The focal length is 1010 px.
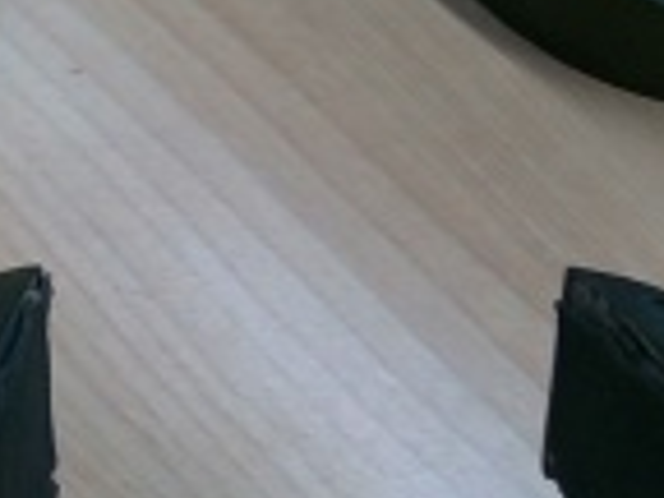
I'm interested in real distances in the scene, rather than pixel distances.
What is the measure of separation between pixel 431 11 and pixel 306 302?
0.07 meters

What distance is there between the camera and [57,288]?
19.8 cm

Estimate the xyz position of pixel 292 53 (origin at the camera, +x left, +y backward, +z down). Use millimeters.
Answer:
(9, -224, -43)

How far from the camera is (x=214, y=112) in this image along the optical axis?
0.710 feet

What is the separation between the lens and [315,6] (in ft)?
0.75

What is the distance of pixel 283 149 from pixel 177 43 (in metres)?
0.04

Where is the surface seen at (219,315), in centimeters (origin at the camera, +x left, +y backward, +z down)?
(2.3, -20.1, 1.4)

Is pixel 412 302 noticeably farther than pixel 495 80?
No

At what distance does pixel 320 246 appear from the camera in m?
0.21

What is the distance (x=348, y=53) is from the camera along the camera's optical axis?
22.6 cm

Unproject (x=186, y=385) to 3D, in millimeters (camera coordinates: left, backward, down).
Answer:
(29, -195, 27)

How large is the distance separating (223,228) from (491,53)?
73 millimetres

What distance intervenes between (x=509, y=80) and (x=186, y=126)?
0.237ft

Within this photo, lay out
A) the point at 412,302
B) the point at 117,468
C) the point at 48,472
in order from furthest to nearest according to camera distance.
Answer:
1. the point at 412,302
2. the point at 117,468
3. the point at 48,472

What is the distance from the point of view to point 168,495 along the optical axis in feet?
0.61

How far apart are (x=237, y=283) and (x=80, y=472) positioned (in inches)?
1.92

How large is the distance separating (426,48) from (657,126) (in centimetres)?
5.3

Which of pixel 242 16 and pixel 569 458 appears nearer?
pixel 569 458

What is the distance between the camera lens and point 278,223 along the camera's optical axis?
0.687ft

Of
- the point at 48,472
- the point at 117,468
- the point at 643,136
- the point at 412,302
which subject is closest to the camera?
the point at 48,472

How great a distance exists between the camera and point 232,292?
0.20 m

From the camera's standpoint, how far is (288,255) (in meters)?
0.21

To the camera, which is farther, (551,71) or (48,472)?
(551,71)
